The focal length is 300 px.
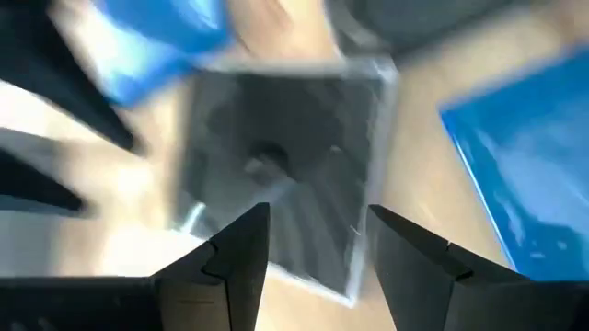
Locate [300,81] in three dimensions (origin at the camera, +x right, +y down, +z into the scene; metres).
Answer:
(0.002, -0.053, 0.182)

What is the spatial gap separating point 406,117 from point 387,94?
0.053 feet

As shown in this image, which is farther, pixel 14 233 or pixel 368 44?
pixel 14 233

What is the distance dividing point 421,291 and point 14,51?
0.540ft

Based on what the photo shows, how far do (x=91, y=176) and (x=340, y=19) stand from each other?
25.4 centimetres

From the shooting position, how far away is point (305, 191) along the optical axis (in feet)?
0.57

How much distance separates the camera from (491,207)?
129 mm

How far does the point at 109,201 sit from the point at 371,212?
244 millimetres

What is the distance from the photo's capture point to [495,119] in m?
0.13

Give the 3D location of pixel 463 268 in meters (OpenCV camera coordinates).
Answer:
(0.035, 0.021, 0.063)

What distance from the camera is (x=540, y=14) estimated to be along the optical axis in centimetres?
13.1

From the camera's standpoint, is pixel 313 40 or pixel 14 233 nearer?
pixel 313 40

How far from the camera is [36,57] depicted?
0.12 m

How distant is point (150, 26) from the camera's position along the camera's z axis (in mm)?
242

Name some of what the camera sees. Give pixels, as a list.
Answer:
- clear lid (275,165)

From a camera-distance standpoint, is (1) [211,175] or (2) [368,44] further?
(1) [211,175]

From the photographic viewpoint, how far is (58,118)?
304mm

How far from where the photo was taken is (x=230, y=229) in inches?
3.24
